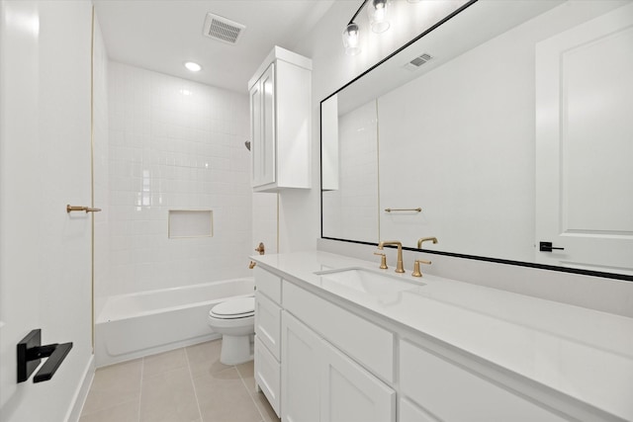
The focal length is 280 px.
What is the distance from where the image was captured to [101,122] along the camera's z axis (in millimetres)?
2289

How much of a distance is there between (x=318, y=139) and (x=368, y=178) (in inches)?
23.2

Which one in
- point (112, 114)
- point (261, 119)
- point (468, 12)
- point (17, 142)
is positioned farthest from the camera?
point (112, 114)

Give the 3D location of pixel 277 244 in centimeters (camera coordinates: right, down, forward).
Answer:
(-39, 33, 274)

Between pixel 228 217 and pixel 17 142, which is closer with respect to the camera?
pixel 17 142

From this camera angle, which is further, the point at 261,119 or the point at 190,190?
the point at 190,190

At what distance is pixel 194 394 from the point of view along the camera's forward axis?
178 centimetres

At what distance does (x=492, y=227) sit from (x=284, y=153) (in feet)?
4.53

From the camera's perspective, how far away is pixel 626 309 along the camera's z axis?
0.73 m

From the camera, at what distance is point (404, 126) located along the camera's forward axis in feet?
4.63

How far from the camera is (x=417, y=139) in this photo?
1.34 metres

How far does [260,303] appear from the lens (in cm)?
164

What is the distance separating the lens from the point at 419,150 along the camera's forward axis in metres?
1.32

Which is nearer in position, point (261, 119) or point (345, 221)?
point (345, 221)

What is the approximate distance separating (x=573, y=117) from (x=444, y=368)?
82 cm

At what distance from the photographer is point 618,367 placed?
1.64 feet

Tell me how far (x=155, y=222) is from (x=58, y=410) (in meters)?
1.88

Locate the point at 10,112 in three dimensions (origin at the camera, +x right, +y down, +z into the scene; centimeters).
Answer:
(-52, -17, 47)

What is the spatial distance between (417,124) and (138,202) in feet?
9.05

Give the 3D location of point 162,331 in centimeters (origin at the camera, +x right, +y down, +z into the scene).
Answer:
(-130, 102, 234)

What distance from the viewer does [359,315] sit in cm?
88

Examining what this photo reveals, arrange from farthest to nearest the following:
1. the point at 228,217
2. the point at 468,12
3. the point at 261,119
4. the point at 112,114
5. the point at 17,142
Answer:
the point at 228,217
the point at 112,114
the point at 261,119
the point at 468,12
the point at 17,142

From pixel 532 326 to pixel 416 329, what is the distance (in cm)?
29
